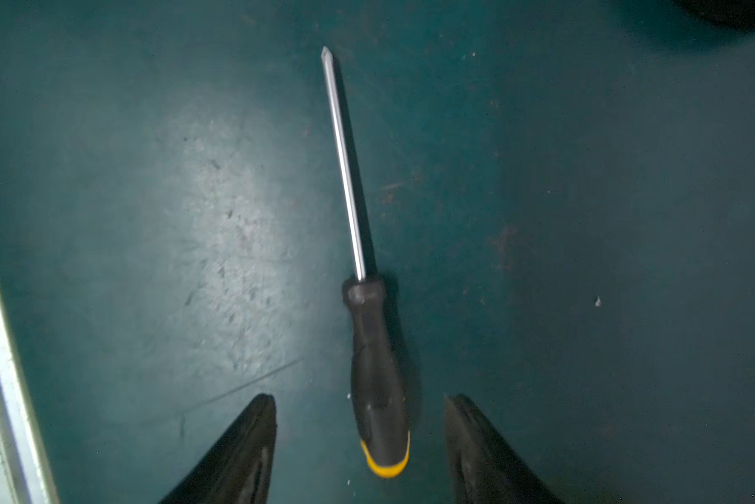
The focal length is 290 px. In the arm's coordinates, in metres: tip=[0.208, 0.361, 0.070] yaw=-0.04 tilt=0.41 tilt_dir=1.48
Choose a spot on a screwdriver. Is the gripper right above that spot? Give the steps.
Screwdriver: pixel (378, 405)
Spot straight below the gripper: (356, 355)
Gap right in the image ≈ 0.011 m
Gap up in the image ≈ -0.021 m
Image right, in the arm's axes = (cos(yaw), sin(yaw)) = (cos(-0.04), sin(-0.04)) = (0.999, -0.040)
Image up, in the arm's axes = (-sin(yaw), cos(yaw)) = (0.040, 0.999)
Move = gap right · image right + gap up · image up = 0.011 · (0.999, -0.040) + (-0.021) · (0.040, 0.999) = (0.010, -0.021) m
Target = tip + move = (0.208, 0.361) + (0.010, -0.021) = (0.218, 0.340) m
Length of the move = √(0.010² + (-0.021)²) = 0.023 m
Lined up (within 0.02 m)? 0.023 ≥ 0.02, so no
